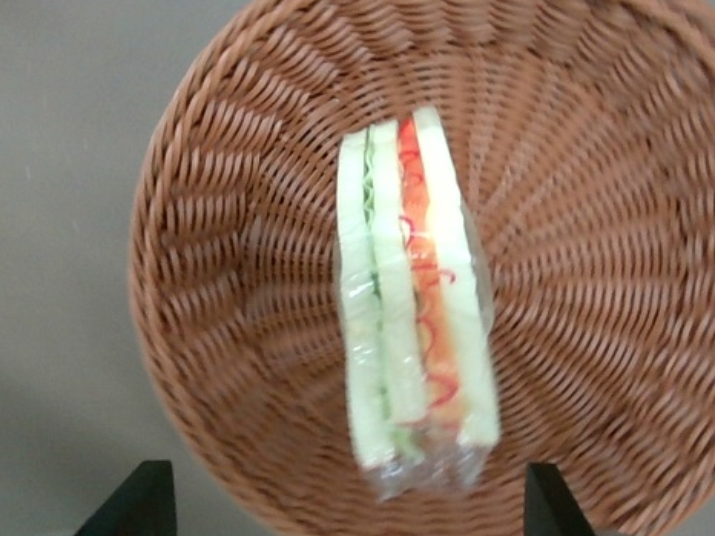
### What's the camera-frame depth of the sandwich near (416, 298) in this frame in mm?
207 mm.

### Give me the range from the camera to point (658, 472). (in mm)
265 mm.

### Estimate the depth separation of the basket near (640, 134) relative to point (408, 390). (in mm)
74 mm.

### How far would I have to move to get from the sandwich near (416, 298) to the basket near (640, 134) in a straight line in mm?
145 mm.

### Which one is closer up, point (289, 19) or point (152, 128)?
Point (289, 19).

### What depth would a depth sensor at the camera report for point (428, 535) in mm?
295 mm.

